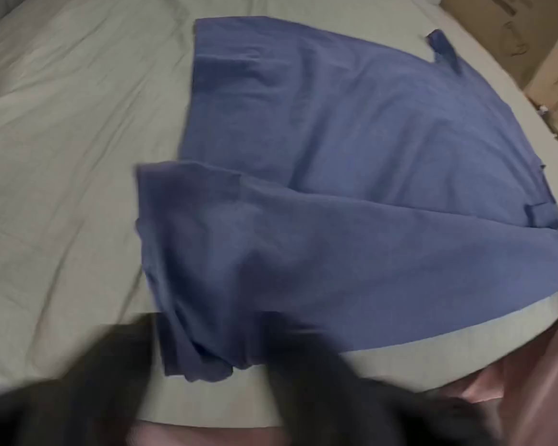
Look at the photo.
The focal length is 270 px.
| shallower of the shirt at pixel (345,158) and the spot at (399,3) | shirt at pixel (345,158) |
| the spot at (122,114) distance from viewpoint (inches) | 8 |
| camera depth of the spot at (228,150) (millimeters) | 208 |
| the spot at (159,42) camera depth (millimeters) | 258 |
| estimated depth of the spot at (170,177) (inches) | 7 |
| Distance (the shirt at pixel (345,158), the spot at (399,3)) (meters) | 0.75 |
